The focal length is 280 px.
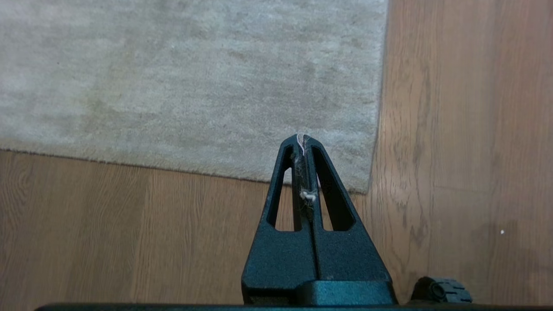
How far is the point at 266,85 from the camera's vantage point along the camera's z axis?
2.144 ft

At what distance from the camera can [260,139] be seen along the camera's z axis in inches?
25.08

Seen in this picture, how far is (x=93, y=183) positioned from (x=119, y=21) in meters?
0.387

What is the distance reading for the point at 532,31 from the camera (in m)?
0.690

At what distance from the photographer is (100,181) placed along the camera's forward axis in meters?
0.635

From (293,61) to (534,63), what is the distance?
59.0cm

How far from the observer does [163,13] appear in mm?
668

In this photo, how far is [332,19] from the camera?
675mm

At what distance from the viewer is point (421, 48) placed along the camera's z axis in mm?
678

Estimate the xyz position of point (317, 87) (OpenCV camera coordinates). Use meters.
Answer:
(0.096, -0.173, 0.655)

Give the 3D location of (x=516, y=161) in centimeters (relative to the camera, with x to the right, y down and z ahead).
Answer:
(56.0, 0.1, 64.7)

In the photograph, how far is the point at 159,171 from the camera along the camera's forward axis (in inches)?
24.94

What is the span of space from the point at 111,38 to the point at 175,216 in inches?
17.58

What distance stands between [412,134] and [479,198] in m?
0.209

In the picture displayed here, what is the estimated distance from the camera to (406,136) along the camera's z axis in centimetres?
65.2

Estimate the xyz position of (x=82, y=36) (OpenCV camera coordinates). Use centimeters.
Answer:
(-45.8, -29.4, 65.5)

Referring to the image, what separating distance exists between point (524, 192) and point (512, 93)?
23.8 cm

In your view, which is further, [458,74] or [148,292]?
[458,74]

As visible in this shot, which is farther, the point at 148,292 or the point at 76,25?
the point at 76,25

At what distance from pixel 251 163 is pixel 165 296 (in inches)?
13.39
